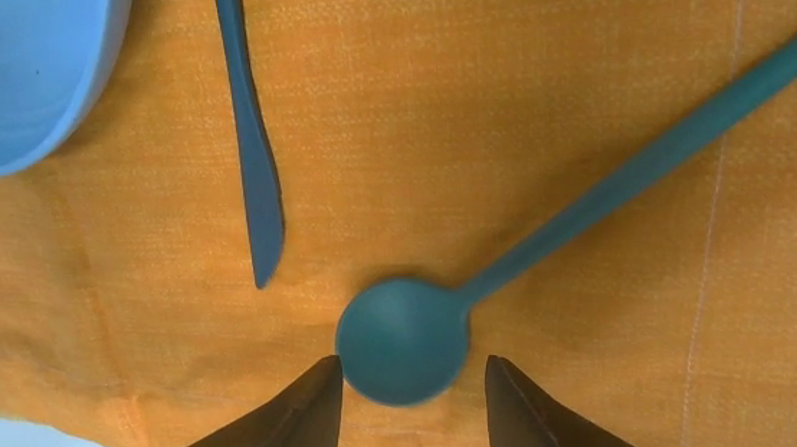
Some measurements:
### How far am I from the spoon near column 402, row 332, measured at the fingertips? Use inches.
about 1.3 in

